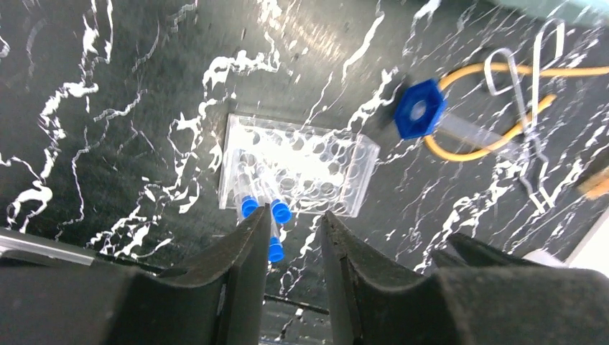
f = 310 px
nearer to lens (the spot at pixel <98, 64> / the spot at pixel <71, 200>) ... The spot at pixel <98, 64>.
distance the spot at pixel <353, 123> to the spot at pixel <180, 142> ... 0.161 m.
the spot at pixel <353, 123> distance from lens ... 0.302 m.
